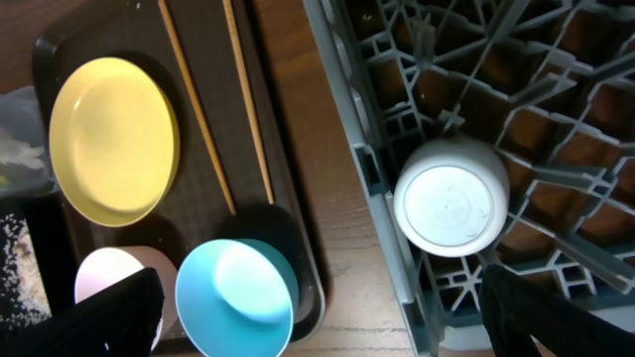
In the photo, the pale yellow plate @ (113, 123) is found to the left of the gripper.
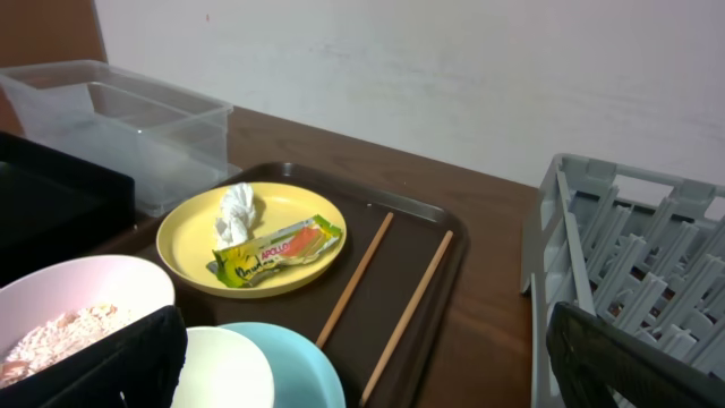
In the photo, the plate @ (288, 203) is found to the left of the gripper.
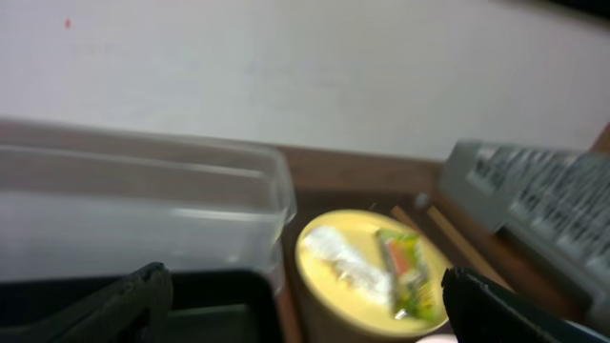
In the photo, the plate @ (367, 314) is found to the right of the gripper.
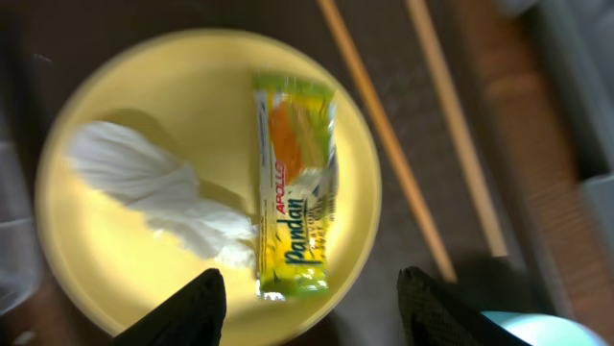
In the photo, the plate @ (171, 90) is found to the left of the gripper.
